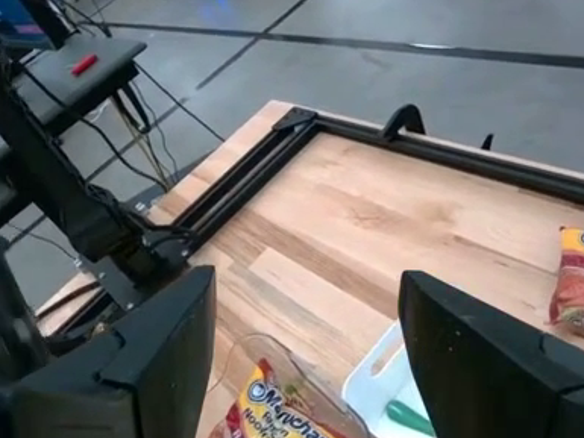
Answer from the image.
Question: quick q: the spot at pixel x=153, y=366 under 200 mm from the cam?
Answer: Yep

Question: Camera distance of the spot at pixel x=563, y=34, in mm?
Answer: That's 2213 mm.

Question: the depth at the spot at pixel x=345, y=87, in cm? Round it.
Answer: Close to 259 cm.

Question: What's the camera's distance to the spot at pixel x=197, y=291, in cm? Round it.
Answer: Somewhere near 9 cm.

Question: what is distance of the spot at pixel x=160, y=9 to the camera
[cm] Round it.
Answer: It's about 487 cm away.

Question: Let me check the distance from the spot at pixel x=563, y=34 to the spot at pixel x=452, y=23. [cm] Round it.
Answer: About 57 cm, straight-line.

